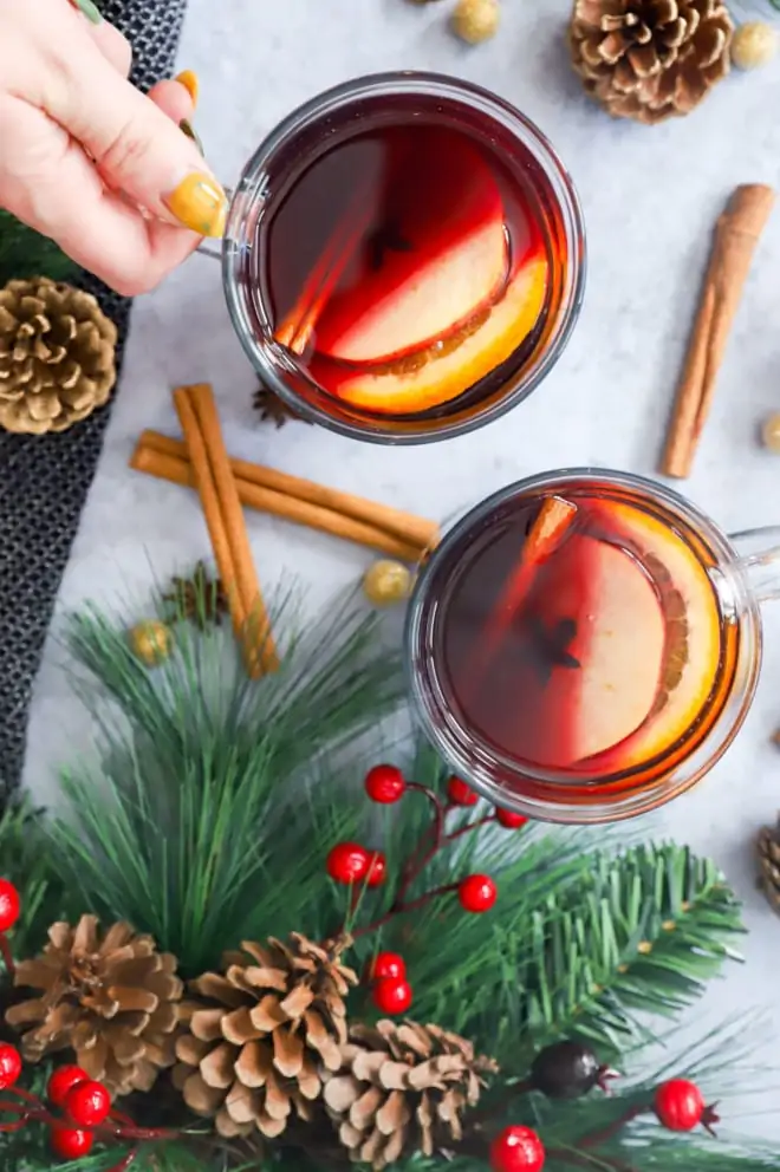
### From where this photo was taken, how far away is the clear glass mug at (x=363, y=118)?
roughly 44.8 cm

### Tell me how far into the scene the orange slice in drink at (x=680, y=636) sits, measured from the camera.
roughly 44.1 cm

### Looking at this photo, what's the depth of the star anise at (x=548, y=646)?
roughly 44.0 cm

### Depth reading at the cinnamon stick at (x=316, y=496)?
roughly 48.4 cm

